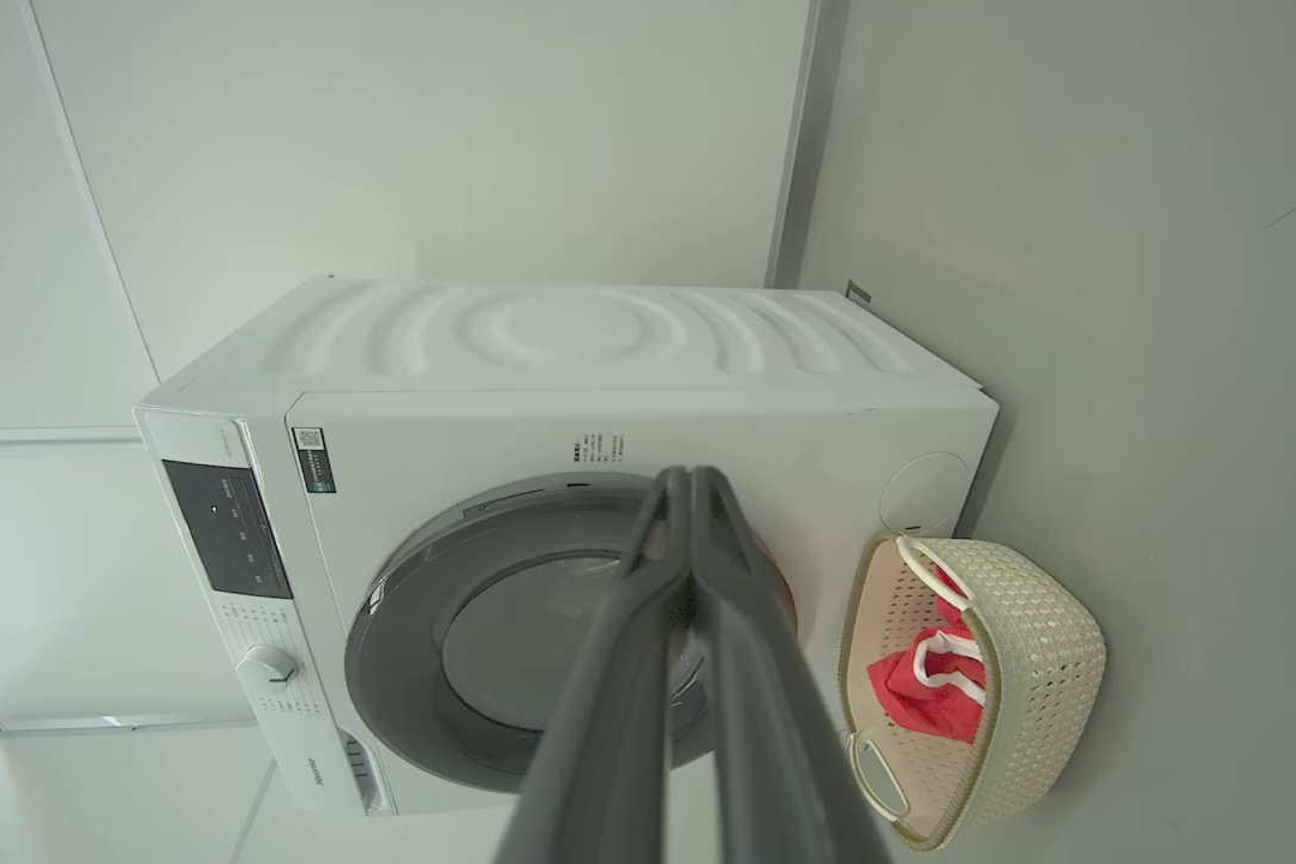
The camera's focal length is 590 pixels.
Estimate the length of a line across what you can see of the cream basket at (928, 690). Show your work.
Actual size ~ 25.7 cm
Opposite edges: (840, 674), (1084, 720)
Size in pixels = sqrt((1084 - 840)**2 + (720 - 674)**2) = 248 px
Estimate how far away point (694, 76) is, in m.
0.928
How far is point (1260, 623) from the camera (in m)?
0.385
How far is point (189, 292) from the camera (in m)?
1.009
